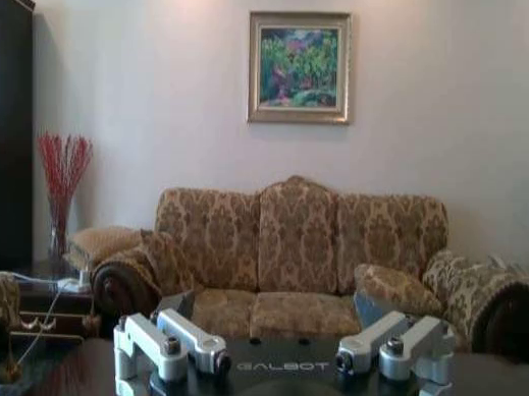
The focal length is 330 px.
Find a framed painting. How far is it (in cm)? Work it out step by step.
Pixel: (298, 49)
Edges: (250, 66), (348, 68)
Apparent size = √((348 − 250)² + (68 − 66)²) = 98 px
Physical size ≈ 76.9 cm
Depth = focal length × physical size / apparent size = 330 × 76.9 / 98 = 258.9 cm
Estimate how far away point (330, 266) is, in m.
2.25
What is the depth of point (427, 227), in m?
2.22
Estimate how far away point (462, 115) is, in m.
2.53
